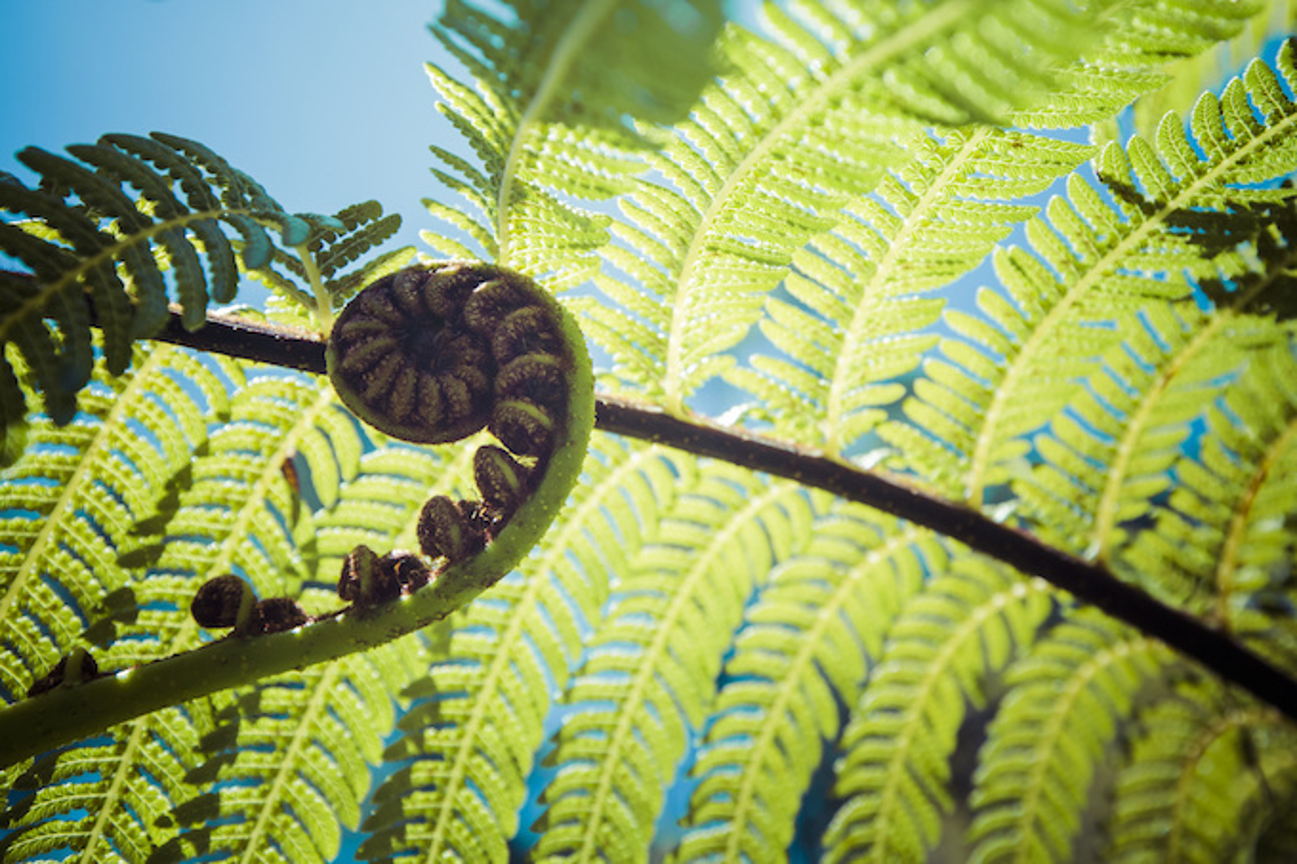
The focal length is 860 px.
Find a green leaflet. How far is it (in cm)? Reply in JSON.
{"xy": [660, 658], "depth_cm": 23.5}
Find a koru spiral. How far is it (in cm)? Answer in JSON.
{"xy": [454, 395], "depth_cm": 15.5}
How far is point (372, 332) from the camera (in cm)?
15.5
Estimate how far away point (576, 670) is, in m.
0.237
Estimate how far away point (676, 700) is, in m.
0.238
